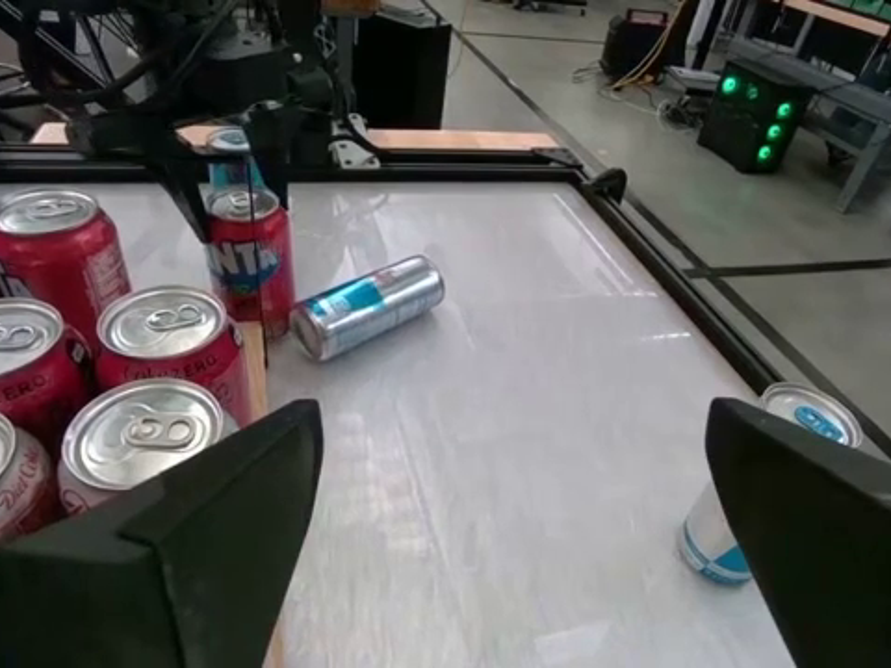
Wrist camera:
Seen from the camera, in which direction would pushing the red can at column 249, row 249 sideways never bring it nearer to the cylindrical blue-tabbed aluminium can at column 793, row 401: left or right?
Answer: left
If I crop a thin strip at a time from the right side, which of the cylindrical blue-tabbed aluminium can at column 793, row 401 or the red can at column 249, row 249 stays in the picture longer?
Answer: the red can
